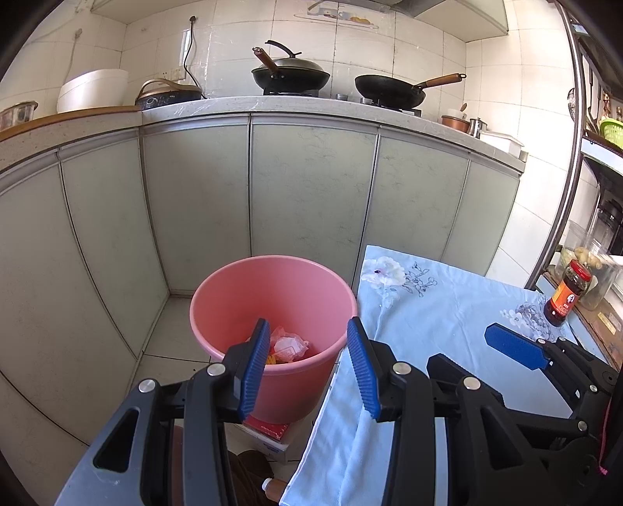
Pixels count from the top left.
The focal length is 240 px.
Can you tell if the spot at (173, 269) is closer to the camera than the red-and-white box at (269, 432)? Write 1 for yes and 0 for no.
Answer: 0
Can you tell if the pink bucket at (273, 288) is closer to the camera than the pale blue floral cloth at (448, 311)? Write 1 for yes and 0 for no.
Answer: 0
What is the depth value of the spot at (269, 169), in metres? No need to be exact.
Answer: 0.69 m.
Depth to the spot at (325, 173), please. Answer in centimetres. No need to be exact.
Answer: 71 cm.
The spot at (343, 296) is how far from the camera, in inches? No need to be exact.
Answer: 13 in.
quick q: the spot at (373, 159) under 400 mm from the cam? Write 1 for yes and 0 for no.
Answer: 0
